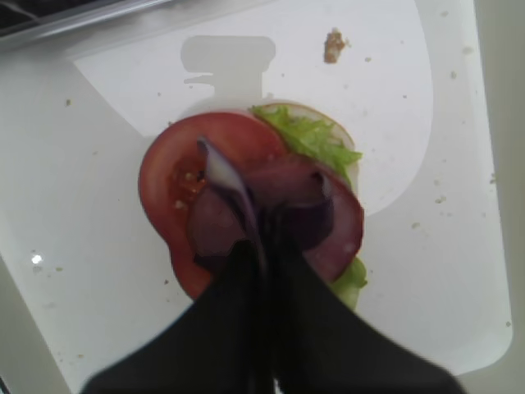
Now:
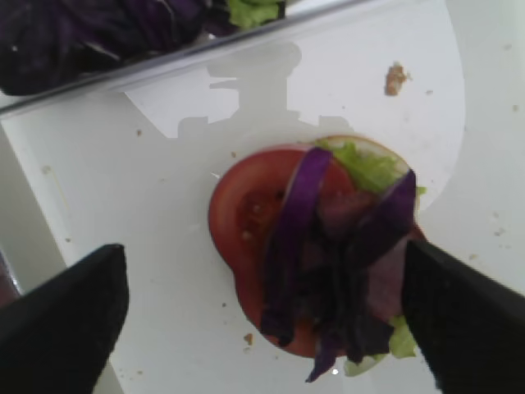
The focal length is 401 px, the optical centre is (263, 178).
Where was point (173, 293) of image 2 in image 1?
[112, 271]
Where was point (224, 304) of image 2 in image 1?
[166, 282]
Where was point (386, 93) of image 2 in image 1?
[325, 60]
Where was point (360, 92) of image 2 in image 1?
[298, 58]
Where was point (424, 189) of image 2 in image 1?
[360, 154]
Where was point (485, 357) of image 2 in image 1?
on the gripper
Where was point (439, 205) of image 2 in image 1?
[380, 175]
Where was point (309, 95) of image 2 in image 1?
[246, 61]
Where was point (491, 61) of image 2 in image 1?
[428, 27]
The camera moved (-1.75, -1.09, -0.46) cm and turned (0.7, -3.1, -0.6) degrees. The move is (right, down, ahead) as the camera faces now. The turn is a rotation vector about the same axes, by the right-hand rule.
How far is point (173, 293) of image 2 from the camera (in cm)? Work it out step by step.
Same point in image 1: (112, 271)
Lens distortion: small
With the camera's turn undone = (112, 271) rotated by (-0.7, 3.1, 0.6) degrees = (135, 273)
Parallax in x = 135 - 173 = -38 px
Pixels from centre = 135 - 263 = -128 px
Depth = (focal length · move right - pixels from centre · move ahead) / parallax = (401 · (-1.75) - (-128) · (-0.46)) / (-38) = (-701.75 - 58.88) / (-38) = -760.63 / (-38) = 20.0 cm
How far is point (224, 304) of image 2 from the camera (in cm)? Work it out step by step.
Same point in image 1: (166, 282)
Lens distortion: small
With the camera's turn undone = (166, 282) rotated by (-0.7, 3.1, 0.6) degrees = (187, 285)
Parallax in x = 187 - 224 = -37 px
Pixels from centre = 187 - 263 = -76 px
Depth = (focal length · move right - pixels from centre · move ahead) / parallax = (401 · (-1.75) - (-76) · (-0.46)) / (-37) = (-701.75 - 34.96) / (-37) = -736.71 / (-37) = 19.9 cm
